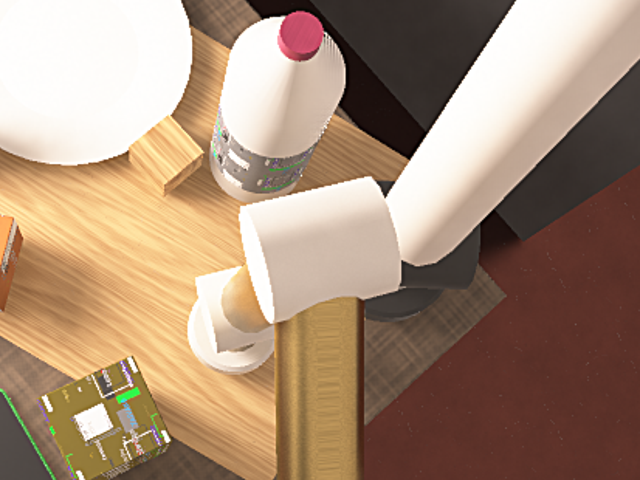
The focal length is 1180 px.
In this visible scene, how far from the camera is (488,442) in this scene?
1749 mm

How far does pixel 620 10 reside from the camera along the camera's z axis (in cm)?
52.9

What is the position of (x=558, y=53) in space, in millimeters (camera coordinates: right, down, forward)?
(119, -93, 585)

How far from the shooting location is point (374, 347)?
1.085 metres

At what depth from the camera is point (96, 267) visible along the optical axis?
106.3 cm

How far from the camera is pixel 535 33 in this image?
59.1cm

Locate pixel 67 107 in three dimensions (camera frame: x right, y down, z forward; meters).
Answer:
(-0.228, -0.120, 1.085)

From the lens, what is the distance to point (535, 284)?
5.944 ft

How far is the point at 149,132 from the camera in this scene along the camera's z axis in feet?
3.440

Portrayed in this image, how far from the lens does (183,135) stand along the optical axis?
1053 millimetres

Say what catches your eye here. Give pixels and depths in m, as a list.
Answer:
- block [165, 155]: 1.046 m
